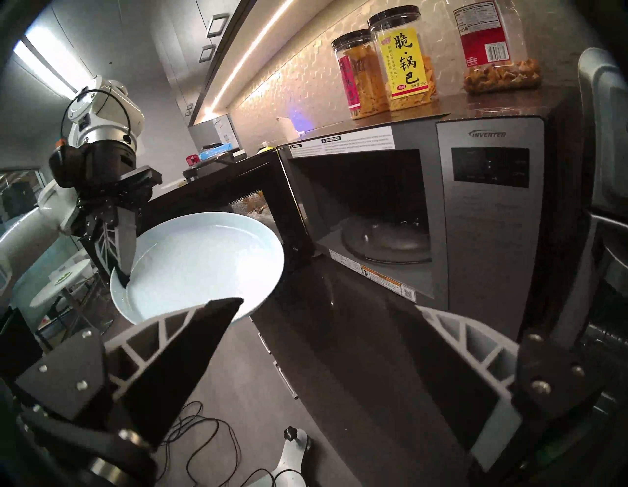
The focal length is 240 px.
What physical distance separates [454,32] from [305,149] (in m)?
0.410

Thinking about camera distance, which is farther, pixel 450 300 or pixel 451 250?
pixel 450 300

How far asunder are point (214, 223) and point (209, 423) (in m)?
1.412

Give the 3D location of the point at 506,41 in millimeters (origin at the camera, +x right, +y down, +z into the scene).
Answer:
(282, -283, 253)

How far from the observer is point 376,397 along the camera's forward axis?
0.295 meters

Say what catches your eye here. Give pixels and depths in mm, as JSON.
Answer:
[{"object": "plate", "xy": [200, 261], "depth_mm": 275}]

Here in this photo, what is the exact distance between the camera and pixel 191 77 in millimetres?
973

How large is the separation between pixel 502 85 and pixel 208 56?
799mm

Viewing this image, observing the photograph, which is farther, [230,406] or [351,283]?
[230,406]

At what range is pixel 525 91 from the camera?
0.861 feet

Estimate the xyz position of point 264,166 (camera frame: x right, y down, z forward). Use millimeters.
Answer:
(-102, -158, 520)

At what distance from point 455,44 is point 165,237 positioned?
0.656 metres

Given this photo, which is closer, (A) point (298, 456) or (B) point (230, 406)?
(A) point (298, 456)

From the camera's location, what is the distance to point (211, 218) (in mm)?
319

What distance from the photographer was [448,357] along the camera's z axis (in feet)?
0.221

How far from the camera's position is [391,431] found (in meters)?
0.251

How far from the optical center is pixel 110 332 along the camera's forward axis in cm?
225.6

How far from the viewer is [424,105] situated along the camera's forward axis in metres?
0.360
